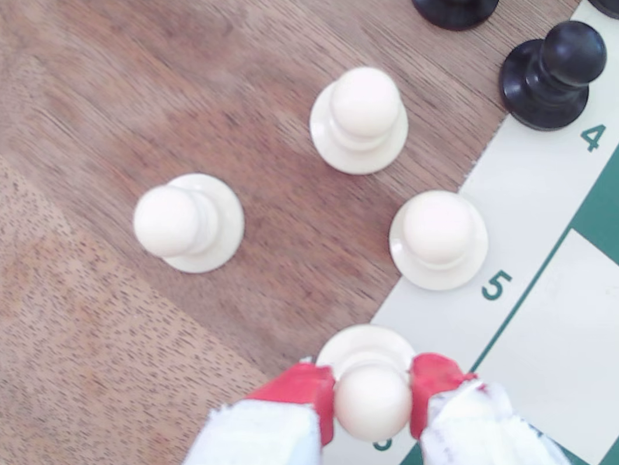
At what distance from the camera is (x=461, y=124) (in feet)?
0.46

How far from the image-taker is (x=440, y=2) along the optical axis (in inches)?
5.28

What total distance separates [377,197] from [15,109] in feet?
0.26

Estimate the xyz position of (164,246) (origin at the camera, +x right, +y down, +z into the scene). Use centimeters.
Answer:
(-2.3, 0.2, 11.4)

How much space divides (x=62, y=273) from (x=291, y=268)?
4.8 centimetres

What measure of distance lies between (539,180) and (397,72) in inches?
1.39

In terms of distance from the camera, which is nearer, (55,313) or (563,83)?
(563,83)

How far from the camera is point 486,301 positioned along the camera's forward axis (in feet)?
0.45

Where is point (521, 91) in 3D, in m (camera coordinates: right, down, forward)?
(0.041, -0.027, 0.133)

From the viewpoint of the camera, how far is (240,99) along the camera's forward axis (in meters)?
0.14

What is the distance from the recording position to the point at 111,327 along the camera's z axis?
141 mm

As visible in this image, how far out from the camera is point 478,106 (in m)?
0.14

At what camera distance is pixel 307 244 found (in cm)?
14.0

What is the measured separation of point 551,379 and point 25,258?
11.2cm

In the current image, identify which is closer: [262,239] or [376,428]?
[376,428]

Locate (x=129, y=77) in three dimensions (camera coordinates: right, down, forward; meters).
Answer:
(-0.037, -0.032, 0.141)

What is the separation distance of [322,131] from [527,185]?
42 millimetres

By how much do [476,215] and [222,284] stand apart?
0.05 meters

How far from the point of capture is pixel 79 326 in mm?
142

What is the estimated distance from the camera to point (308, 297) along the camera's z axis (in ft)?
0.46

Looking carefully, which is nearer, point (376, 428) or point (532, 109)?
point (376, 428)
